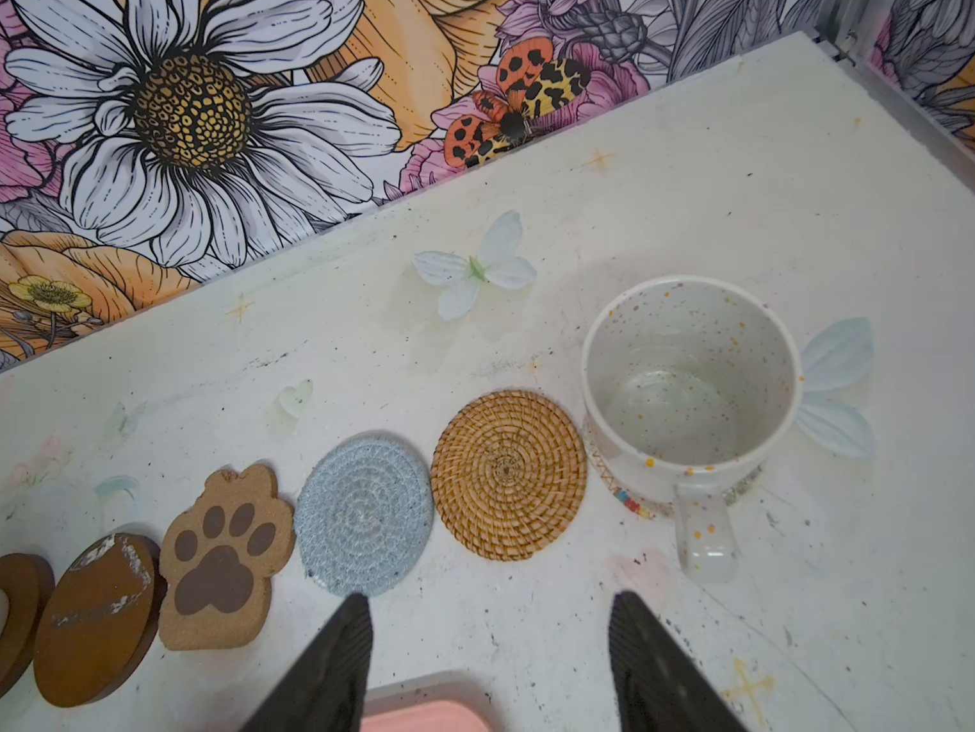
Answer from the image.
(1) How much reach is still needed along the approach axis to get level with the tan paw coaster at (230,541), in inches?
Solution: 6.7 in
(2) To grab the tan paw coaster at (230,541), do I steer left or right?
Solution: Left
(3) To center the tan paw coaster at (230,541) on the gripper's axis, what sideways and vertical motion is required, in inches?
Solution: 7.8 in to the left / 6.6 in down
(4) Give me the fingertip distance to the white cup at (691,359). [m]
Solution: 0.210 m
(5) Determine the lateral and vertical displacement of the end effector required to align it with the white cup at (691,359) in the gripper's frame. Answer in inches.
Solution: 4.7 in to the right / 1.0 in down
